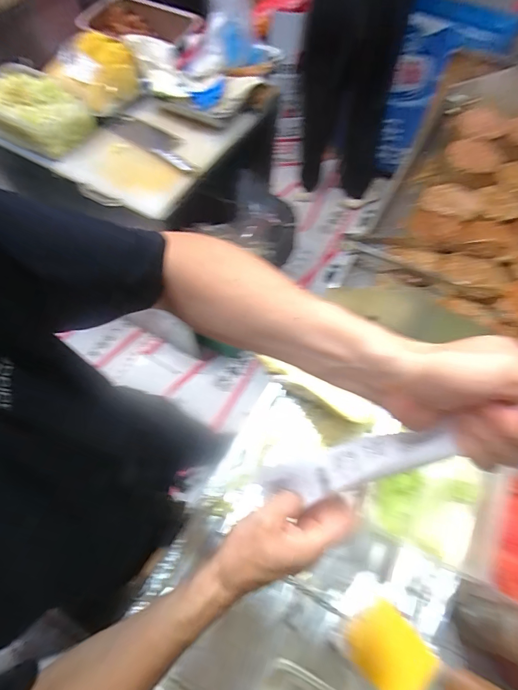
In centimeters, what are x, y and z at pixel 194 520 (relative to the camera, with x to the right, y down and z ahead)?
(-10.3, 28.0, 58.4)

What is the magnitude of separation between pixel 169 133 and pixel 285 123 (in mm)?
1002

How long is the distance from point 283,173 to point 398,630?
6.202 ft

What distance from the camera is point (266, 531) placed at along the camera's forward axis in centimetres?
29.7

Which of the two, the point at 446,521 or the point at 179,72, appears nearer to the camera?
the point at 446,521

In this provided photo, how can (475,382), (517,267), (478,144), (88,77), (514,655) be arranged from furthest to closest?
(88,77)
(478,144)
(517,267)
(514,655)
(475,382)

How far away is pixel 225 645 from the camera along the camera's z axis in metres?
0.523

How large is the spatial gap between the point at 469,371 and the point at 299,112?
5.890ft

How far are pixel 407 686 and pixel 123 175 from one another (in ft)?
3.499

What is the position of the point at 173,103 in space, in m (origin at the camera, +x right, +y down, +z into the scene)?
(-0.211, -0.599, 0.907)

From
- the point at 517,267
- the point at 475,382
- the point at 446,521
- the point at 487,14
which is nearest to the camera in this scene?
the point at 475,382

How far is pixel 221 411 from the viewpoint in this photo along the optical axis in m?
1.469

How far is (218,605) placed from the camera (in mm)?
291

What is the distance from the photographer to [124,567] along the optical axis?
479 mm

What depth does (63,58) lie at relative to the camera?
90.6cm

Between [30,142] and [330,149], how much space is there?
5.177 feet

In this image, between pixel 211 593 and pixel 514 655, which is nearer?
pixel 211 593

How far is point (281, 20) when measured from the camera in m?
1.332

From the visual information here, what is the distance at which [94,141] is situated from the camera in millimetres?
881

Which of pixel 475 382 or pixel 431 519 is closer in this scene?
pixel 475 382

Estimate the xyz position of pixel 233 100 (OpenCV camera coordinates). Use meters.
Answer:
(-0.063, -0.616, 0.922)

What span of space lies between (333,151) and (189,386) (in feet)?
4.845

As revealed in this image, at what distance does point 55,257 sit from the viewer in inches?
12.58
